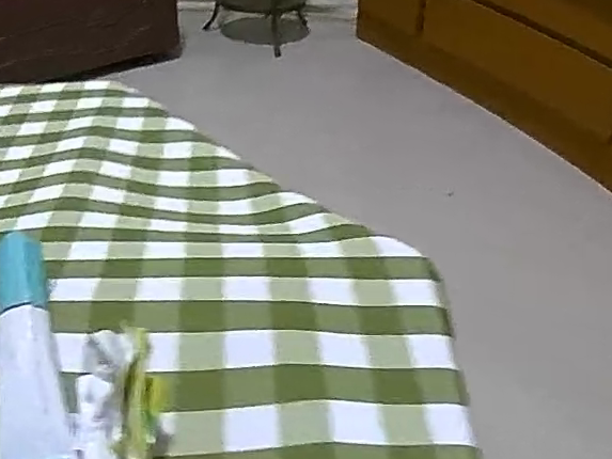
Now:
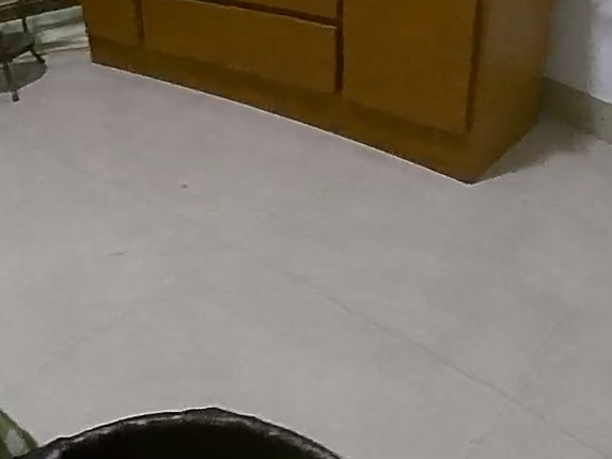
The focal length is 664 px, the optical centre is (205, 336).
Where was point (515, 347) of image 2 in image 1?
out of view
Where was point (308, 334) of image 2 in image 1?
[558, 382]
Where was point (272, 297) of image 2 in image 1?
[529, 334]
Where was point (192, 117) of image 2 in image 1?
[460, 124]
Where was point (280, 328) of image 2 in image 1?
[534, 368]
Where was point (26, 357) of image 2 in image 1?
hidden
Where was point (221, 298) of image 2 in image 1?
[481, 321]
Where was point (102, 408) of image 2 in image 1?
hidden
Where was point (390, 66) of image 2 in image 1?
out of view
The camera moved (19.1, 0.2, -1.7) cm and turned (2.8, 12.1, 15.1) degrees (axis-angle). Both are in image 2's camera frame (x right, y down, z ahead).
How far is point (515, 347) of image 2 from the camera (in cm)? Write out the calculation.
Same point in image 1: out of view, so can't triangulate
Depth by eye ≈ 97.8 cm
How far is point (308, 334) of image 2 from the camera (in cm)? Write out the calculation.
Same point in image 1: (558, 382)
Lens distortion: too large to triangulate
Depth by eye ≈ 104.2 cm
